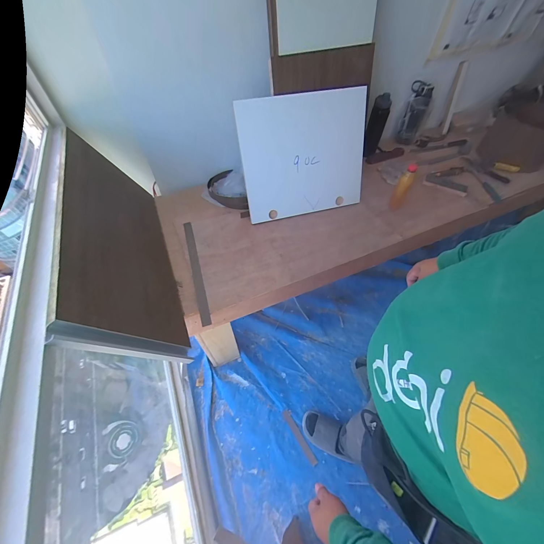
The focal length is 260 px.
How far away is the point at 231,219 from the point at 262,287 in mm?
334

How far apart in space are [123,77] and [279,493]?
186.1 centimetres

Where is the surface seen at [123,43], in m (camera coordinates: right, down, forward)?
(-0.590, -0.907, 1.022)

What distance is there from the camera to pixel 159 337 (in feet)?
2.016

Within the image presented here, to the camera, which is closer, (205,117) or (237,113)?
(237,113)

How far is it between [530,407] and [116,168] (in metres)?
1.173

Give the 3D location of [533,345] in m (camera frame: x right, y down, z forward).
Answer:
(0.168, 0.048, 0.165)

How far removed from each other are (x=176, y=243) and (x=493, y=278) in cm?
90.6

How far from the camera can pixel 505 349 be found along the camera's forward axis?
18.1 cm

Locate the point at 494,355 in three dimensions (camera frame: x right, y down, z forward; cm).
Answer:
(16.2, 6.0, 18.6)

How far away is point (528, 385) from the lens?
0.507ft

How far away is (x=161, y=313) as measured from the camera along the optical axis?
2.251 ft

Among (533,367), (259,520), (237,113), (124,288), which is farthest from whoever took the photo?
(259,520)

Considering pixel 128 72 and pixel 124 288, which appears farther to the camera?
pixel 128 72

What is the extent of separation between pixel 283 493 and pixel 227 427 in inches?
13.03

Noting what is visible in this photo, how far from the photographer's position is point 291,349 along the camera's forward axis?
1364 millimetres

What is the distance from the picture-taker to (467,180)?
1163mm

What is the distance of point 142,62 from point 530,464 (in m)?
1.511

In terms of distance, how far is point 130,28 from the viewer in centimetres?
98.9

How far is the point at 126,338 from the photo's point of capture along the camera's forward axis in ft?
1.772

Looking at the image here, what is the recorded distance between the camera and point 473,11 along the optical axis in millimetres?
1035

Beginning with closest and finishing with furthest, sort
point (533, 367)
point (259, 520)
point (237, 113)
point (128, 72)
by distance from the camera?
point (533, 367) → point (237, 113) → point (259, 520) → point (128, 72)

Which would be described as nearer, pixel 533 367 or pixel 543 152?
pixel 533 367
